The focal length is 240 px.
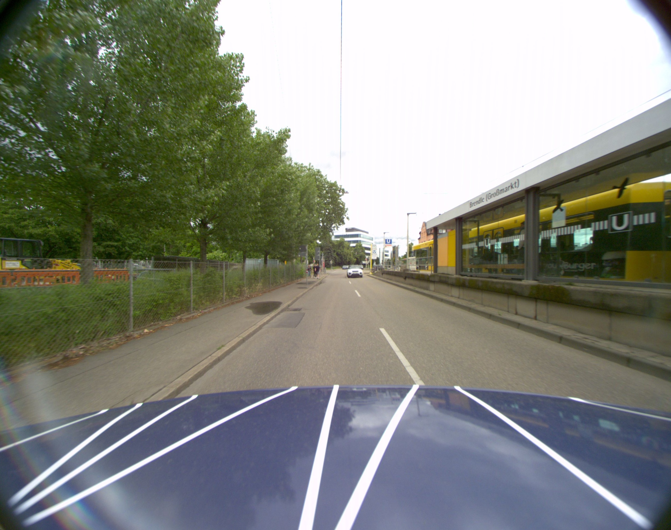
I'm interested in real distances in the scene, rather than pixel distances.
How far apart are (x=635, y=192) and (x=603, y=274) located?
2.11 metres

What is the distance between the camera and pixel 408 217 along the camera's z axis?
54.2 ft

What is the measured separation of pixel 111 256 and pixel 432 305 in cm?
4371

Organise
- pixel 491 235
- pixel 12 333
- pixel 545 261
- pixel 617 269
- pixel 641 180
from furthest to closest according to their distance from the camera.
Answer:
pixel 491 235 → pixel 545 261 → pixel 617 269 → pixel 641 180 → pixel 12 333

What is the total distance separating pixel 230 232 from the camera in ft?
36.4

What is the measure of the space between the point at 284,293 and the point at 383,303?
21.0 ft

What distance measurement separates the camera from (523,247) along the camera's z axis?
700 cm

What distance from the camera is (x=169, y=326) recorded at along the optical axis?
601 centimetres

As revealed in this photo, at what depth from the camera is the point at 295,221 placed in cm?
1668

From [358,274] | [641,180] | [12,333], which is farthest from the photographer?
[358,274]

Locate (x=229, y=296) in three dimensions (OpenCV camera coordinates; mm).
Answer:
(-4345, 1191, 9546)

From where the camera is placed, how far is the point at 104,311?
15.4 feet

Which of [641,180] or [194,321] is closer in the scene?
[641,180]

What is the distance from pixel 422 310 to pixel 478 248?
2827 mm

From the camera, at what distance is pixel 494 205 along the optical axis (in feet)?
22.6

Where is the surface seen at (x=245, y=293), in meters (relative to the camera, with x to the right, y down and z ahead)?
(-4.22, 1.20, 10.93)

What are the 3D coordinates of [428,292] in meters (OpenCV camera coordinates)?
(4.76, 1.27, 12.26)

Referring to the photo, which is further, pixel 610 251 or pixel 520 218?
pixel 520 218

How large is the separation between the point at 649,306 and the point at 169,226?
9.22m

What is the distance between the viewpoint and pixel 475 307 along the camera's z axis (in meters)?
8.00

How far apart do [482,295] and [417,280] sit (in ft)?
20.0

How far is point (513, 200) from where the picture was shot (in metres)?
6.34

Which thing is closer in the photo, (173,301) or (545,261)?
(173,301)
